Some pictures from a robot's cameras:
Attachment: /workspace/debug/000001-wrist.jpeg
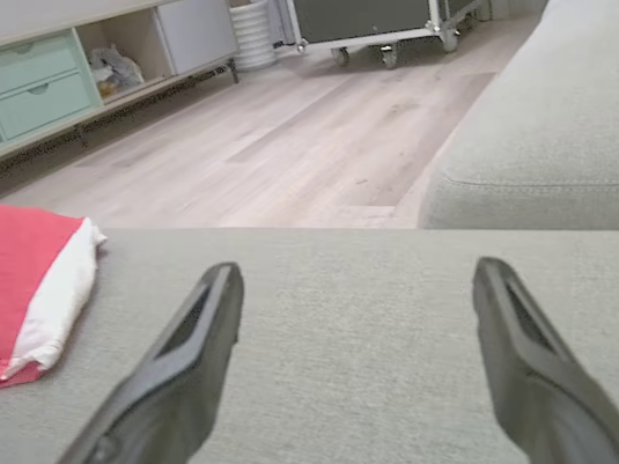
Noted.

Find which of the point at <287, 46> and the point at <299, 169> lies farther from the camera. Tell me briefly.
The farther one is the point at <287, 46>.
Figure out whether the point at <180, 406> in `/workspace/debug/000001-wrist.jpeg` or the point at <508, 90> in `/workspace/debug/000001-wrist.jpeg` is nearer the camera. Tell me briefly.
Going with the point at <180, 406> in `/workspace/debug/000001-wrist.jpeg`.
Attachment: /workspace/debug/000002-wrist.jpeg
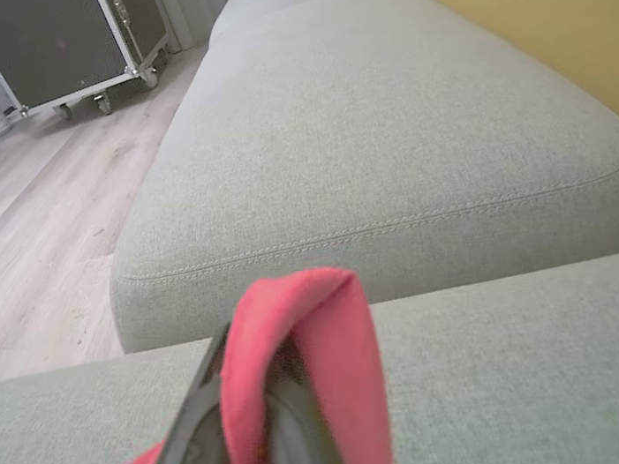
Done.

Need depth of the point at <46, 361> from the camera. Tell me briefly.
I'd estimate 0.85 metres.
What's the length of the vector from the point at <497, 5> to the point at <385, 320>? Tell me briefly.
Approximately 0.68 metres.
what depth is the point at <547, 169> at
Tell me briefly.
That's 0.42 metres.
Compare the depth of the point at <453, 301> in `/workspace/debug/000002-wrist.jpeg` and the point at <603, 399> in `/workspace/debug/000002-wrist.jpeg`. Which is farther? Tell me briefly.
That's the point at <453, 301> in `/workspace/debug/000002-wrist.jpeg`.
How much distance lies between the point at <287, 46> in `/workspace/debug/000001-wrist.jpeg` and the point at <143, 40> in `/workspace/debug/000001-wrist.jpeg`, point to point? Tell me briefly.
The distance is about 1.21 metres.
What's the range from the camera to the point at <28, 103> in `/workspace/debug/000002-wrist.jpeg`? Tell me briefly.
Somewhere near 2.20 metres.
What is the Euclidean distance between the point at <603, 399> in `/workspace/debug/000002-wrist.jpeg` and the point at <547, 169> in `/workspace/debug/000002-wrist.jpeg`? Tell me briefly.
It comes to 0.27 metres.
